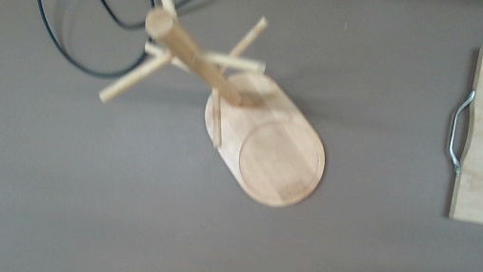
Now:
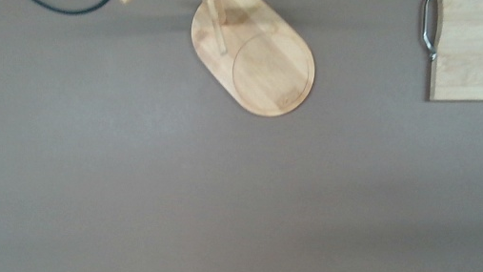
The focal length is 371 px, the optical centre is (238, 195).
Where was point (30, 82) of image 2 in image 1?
[51, 133]
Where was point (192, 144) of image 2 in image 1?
[189, 219]
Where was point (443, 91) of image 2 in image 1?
[464, 210]
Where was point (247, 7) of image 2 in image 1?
[264, 92]
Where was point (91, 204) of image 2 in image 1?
[84, 259]
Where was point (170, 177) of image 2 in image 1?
[162, 248]
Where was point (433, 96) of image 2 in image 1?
[453, 214]
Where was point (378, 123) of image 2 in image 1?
[387, 232]
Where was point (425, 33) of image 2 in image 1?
[451, 146]
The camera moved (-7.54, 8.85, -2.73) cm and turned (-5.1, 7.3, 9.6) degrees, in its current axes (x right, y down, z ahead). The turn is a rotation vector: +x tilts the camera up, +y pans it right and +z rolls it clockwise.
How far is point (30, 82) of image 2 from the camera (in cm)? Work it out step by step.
Same point in image 1: (51, 133)
Lens distortion: small
With the camera's turn undone = (51, 133) rotated by (5.1, -7.3, -9.6) degrees = (-28, 132)
Disparity in x = -28 − 30 = -58 px
Pixels from centre = -28 − 238 = -266 px
Depth = (focal length × move right − pixels from centre × move ahead) / disparity = (371 × (-7.54) − (-266) × (-2.73)) / (-58) = (-2797.34 − 726.18) / (-58) = -3523.52 / (-58) = 60.8 cm
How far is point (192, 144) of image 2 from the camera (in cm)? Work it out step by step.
Same point in image 1: (189, 219)
Lens distortion: small
With the camera's turn undone = (189, 219) rotated by (5.1, -7.3, -9.6) degrees = (142, 198)
Disparity in y = 198 − 144 = 54 px
Pixels from centre = 198 − 195 = 3 px
Depth = (focal length × move down − pixels from centre × move ahead) / disparity = (371 × 8.85 − 3 × (-2.73)) / 54 = (3283.35 − (-8.19)) / 54 = 3291.54 / 54 = 61.0 cm
